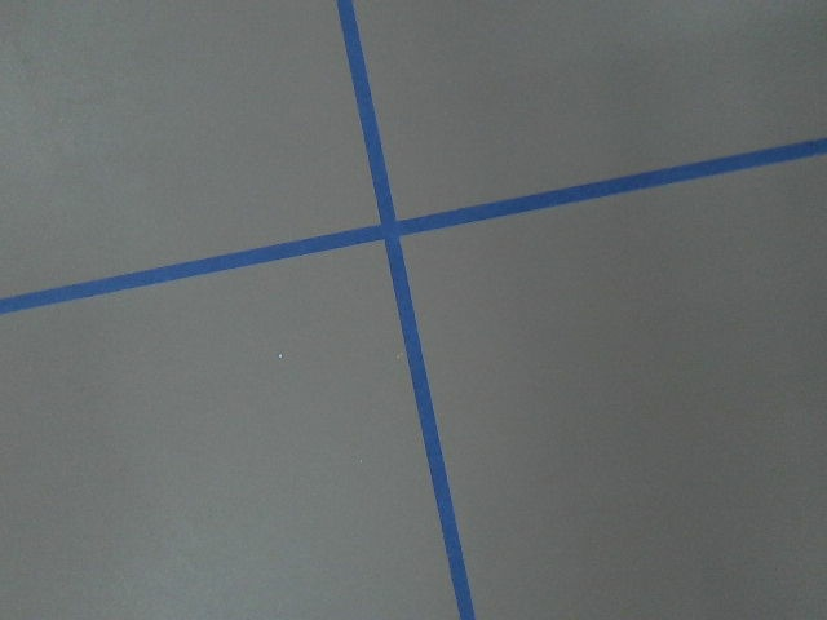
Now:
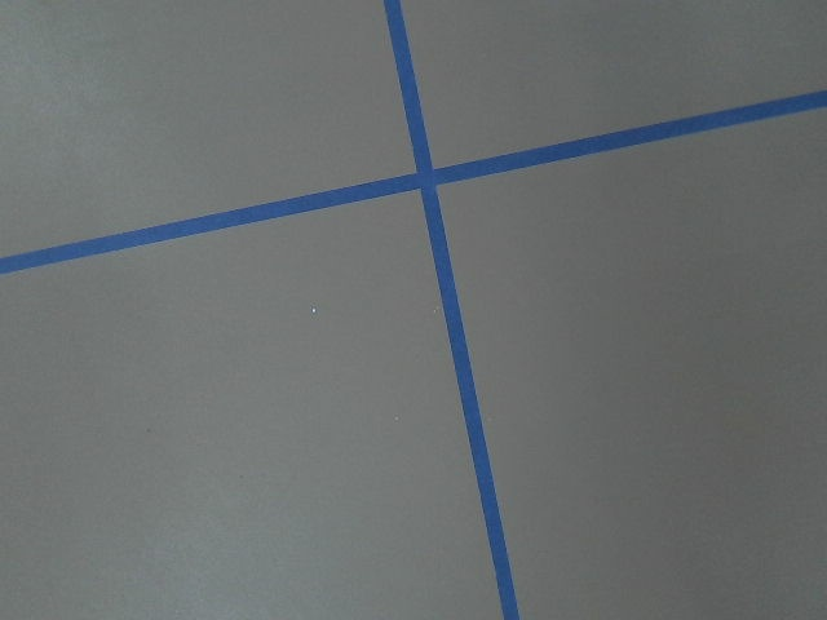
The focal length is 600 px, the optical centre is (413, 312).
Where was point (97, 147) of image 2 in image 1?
[74, 198]
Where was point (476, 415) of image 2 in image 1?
[438, 459]
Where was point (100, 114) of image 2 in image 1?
[77, 166]
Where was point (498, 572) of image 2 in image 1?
[459, 613]
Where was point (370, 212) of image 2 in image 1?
[335, 262]
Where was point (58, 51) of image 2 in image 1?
[38, 106]
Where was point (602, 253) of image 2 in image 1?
[561, 302]
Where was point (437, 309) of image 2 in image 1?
[400, 355]
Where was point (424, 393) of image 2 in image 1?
[387, 437]
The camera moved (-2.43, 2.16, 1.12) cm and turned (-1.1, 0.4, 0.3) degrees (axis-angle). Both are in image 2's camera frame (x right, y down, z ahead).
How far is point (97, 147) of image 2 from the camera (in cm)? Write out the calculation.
Same point in image 1: (74, 198)
Lens distortion: small
Corrected for the turn = (74, 198) rotated by (1.1, -0.4, -0.3) degrees = (67, 187)
Disparity in y = 187 - 147 = 40 px
Pixels from centre = 187 - 312 = -125 px
Depth = (focal length · move down - pixels from centre · move ahead) / disparity = (600 · 2.16 - (-125) · 1.12) / 40 = (1296 - (-140)) / 40 = 1436 / 40 = 35.9 cm
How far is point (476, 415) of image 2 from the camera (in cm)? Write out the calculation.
Same point in image 1: (438, 459)
Lens distortion: small
Corrected for the turn = (438, 459) rotated by (1.1, -0.4, -0.3) degrees = (434, 447)
Disparity in x = 434 - 476 = -42 px
Pixels from centre = 434 - 413 = 21 px
Depth = (focal length · move right - pixels from centre · move ahead) / disparity = (600 · (-2.43) - 21 · 1.12) / (-42) = (-1458 - 23.52) / (-42) = -1481.52 / (-42) = 35.3 cm
